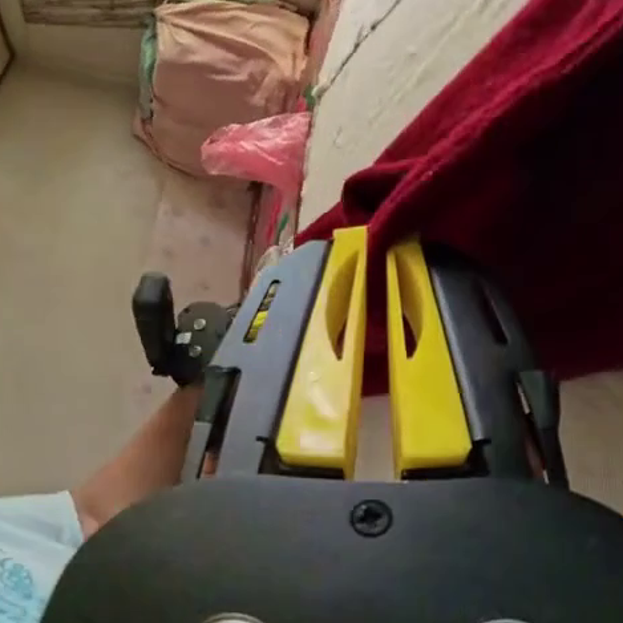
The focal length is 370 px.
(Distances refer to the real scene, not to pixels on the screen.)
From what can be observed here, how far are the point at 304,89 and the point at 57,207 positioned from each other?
1909 mm

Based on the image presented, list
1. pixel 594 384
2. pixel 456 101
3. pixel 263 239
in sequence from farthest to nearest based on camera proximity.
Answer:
pixel 263 239 > pixel 456 101 > pixel 594 384

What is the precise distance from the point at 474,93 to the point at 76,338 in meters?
2.65

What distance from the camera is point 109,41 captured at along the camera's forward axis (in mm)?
1889

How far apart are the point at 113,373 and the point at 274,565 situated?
263.5 centimetres

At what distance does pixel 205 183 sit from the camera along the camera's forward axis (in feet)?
8.42

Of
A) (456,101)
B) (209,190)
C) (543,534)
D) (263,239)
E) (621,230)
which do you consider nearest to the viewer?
(543,534)

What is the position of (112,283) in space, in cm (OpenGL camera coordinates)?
(-133.7, 13.8, -234.0)

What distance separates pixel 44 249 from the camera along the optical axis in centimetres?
220.6

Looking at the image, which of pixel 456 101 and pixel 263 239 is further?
pixel 263 239

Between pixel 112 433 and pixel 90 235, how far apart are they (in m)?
1.30

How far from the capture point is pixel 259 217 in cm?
223.7

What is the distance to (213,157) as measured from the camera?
1.11 metres

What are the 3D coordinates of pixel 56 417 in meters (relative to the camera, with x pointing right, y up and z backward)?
(-1.703, -0.770, -2.193)

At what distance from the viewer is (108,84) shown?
2.31 m

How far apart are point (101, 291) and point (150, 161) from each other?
96.8cm

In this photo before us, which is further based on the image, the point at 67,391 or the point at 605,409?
the point at 67,391

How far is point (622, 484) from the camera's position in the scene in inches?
5.97

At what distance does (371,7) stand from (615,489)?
0.82 meters

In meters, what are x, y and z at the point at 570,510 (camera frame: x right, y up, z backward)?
(0.038, -0.034, -0.046)

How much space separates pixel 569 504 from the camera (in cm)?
4.7

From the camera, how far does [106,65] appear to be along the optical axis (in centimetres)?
213.0

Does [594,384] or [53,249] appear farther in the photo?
[53,249]
